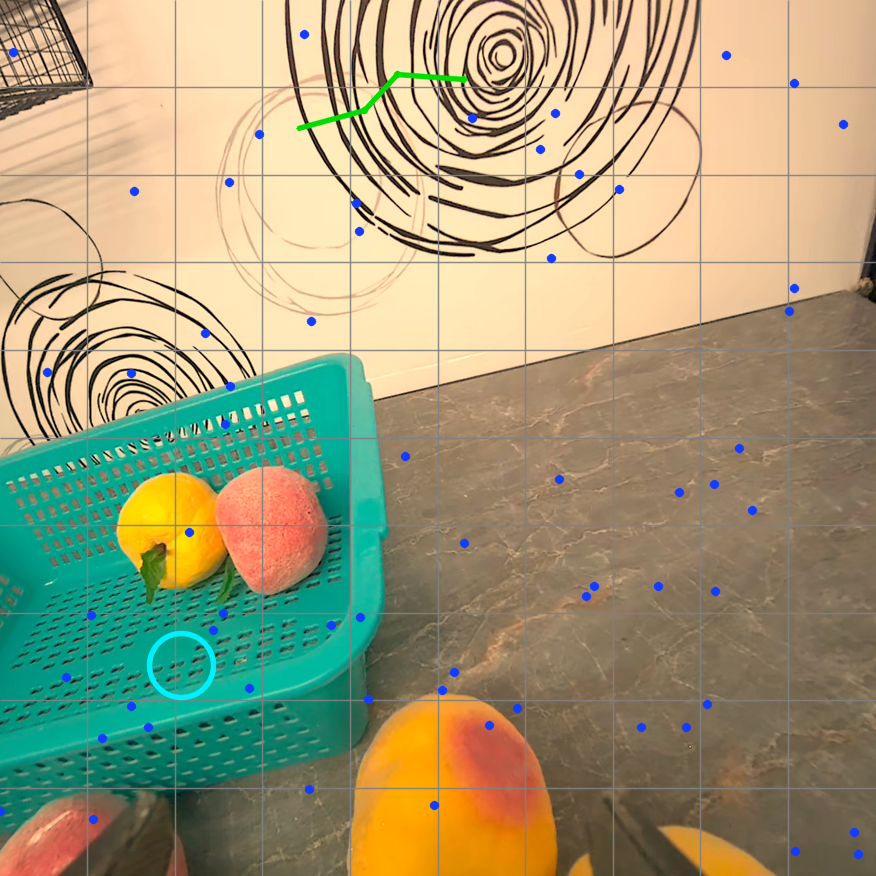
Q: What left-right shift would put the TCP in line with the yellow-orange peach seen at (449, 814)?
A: Right by 0.021 m.
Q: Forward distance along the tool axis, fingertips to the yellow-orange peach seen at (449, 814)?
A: 0.038 m.
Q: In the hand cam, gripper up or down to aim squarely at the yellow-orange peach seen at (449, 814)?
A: Down.
